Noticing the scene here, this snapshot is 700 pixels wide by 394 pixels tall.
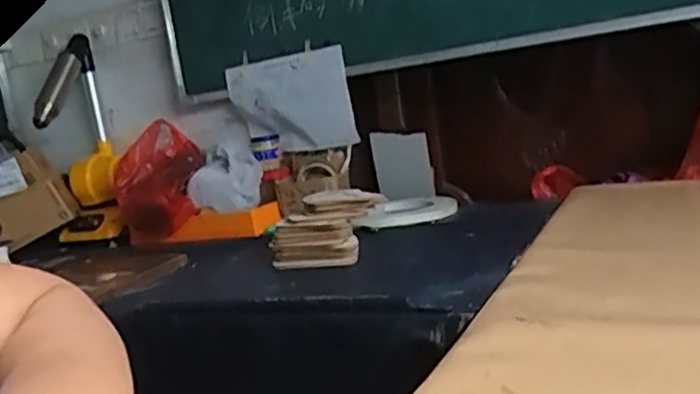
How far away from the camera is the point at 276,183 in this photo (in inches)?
58.68

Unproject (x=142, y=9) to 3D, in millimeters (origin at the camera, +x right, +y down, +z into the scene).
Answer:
(-496, -447, 1623)

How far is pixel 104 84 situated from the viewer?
1717 millimetres

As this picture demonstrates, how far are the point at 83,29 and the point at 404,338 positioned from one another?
1.347 m

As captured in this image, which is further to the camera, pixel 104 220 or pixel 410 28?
pixel 104 220

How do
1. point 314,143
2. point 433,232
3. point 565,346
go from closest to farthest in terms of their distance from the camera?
point 565,346 < point 433,232 < point 314,143

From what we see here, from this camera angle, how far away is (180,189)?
1.489 metres

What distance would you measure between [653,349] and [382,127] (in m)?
1.061

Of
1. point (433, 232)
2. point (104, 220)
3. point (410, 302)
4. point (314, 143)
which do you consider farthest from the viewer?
point (104, 220)

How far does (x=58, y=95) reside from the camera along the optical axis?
156.8 cm

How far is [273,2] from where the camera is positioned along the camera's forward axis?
1421 millimetres

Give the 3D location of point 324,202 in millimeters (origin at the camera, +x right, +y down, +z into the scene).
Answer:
(-39, 8, 1028)

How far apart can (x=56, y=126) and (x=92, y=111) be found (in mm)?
116

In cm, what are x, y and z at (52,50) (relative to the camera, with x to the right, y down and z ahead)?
(-79.5, -39.1, 181.9)

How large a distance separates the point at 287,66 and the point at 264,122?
0.147 metres

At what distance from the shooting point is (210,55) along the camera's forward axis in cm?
152.7

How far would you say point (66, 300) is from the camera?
0.347 meters

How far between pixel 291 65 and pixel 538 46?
1.665ft

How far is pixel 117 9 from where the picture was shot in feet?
5.467

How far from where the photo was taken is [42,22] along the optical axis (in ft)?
5.935

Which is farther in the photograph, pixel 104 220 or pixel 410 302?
pixel 104 220

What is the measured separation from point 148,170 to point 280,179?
291mm

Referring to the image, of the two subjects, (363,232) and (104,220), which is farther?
(104,220)
